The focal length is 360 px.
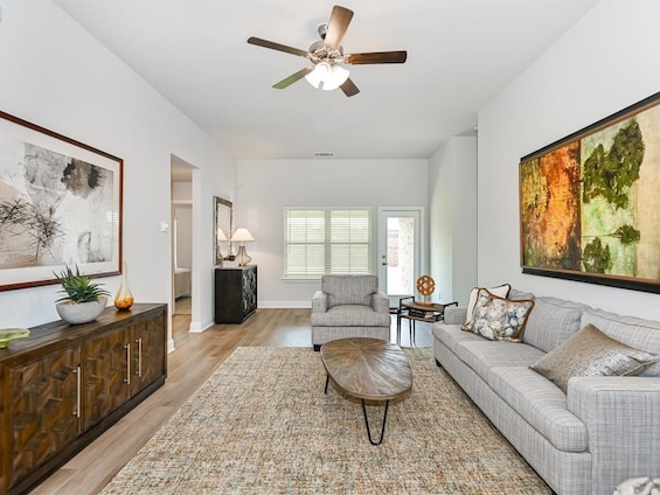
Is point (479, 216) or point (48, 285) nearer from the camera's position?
point (48, 285)

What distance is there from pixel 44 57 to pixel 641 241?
13.2ft

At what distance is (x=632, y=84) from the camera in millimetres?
2269

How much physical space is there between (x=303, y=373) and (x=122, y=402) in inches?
61.8

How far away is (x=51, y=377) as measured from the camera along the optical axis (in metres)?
1.99

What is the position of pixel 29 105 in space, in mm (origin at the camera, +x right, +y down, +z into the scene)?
(-1944, -920, 2358)

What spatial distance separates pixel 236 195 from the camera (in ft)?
24.0

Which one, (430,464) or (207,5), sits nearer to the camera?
(430,464)

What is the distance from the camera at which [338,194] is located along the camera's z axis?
7.37 metres

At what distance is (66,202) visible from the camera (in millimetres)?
2649

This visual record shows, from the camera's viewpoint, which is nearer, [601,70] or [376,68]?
[601,70]

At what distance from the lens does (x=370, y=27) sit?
2785mm

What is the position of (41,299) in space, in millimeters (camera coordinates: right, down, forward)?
(-1924, 346, 2428)

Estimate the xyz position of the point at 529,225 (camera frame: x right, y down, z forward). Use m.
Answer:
(1.89, -0.21, 3.42)

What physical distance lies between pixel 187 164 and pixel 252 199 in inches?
94.3

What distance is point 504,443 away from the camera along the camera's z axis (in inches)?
91.1

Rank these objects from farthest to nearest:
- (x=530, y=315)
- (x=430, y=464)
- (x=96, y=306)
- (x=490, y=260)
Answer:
(x=490, y=260) → (x=530, y=315) → (x=96, y=306) → (x=430, y=464)

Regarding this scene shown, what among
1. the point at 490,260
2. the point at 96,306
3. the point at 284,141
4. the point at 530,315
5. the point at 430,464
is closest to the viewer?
the point at 430,464

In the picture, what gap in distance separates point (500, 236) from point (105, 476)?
402cm

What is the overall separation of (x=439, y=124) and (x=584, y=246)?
3.01 m

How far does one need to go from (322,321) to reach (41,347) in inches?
110

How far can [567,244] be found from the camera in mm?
2885

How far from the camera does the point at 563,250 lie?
9.62 feet
